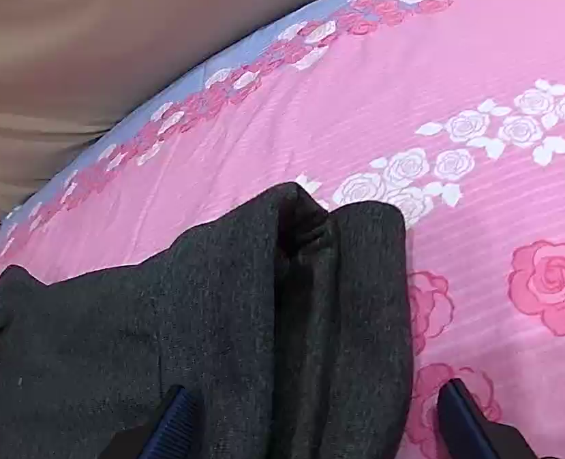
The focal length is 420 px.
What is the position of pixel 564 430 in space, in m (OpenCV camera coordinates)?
(0.080, 0.055, 0.088)

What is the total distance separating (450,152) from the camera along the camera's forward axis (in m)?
0.188

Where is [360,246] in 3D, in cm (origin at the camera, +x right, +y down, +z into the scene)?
(2.9, 0.6, 15.2)

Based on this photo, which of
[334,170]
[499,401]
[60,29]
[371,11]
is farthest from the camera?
[60,29]

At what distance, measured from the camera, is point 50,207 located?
0.555 m

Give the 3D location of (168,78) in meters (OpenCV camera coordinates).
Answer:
(-0.166, -0.219, 0.562)

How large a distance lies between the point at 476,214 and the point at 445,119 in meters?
0.074

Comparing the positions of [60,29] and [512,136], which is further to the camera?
[60,29]

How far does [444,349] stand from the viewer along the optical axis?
0.420 ft

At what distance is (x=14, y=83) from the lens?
1.637ft

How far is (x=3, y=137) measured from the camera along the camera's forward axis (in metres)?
0.594

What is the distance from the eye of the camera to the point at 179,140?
0.401m

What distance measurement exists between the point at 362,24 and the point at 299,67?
0.247ft

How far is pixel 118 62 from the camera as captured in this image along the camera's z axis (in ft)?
1.674

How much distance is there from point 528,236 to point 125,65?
0.541 m

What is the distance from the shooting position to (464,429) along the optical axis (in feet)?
0.276

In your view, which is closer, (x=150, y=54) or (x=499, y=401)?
(x=499, y=401)

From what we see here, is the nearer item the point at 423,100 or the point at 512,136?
the point at 512,136

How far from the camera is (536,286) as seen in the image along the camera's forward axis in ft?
0.403

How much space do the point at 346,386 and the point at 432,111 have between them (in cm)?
16.4

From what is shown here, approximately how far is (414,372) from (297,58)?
330mm

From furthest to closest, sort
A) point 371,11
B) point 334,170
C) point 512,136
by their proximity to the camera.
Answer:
1. point 371,11
2. point 334,170
3. point 512,136

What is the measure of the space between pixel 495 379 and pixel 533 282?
0.124ft
